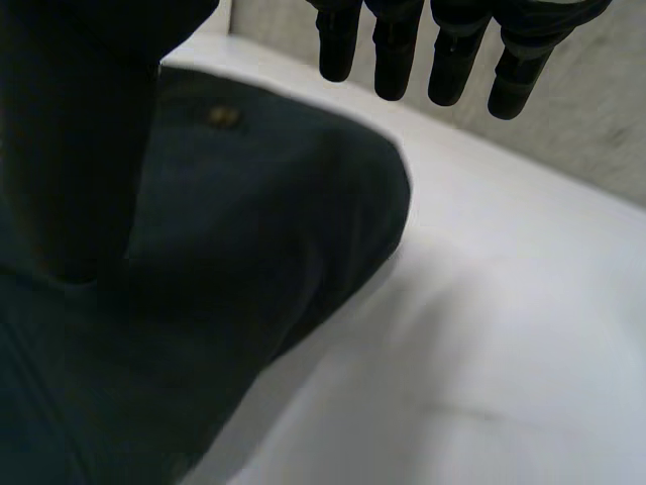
Which one's further back, the spot at pixel column 564, row 174 or the spot at pixel column 323, row 397?
A) the spot at pixel column 564, row 174 B) the spot at pixel column 323, row 397
Answer: A
Guess how far the spot at pixel column 379, row 335 is from the lens.
A) 10 cm B) 42 cm C) 87 cm D) 20 cm
Answer: D
Is the distance from the camera to the spot at pixel column 298, row 53 greater than the distance to the spot at pixel column 625, row 185?
A) Yes B) No
Answer: A
Which of the spot at pixel column 574, row 73 and the spot at pixel column 604, row 447 is at the front, depth-wise?
A) the spot at pixel column 604, row 447 B) the spot at pixel column 574, row 73
Answer: A
How long would a straight line from the spot at pixel column 604, row 447 to the spot at pixel column 379, row 335 be?
A) 81 cm B) 22 cm C) 42 cm D) 11 cm
Answer: D
